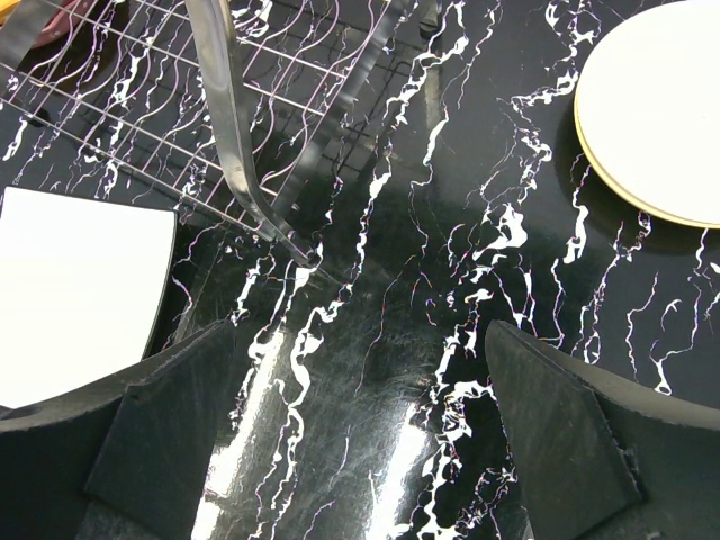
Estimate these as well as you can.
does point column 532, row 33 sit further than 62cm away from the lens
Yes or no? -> No.
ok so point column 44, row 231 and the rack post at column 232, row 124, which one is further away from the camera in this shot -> I'd go with point column 44, row 231.
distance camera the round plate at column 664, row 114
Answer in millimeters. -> I'd estimate 363mm.
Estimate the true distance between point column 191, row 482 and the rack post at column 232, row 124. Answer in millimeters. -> Looks like 179mm.
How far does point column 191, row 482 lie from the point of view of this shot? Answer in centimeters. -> 11.2cm or so.
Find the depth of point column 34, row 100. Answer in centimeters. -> Somewhere near 51.2cm.
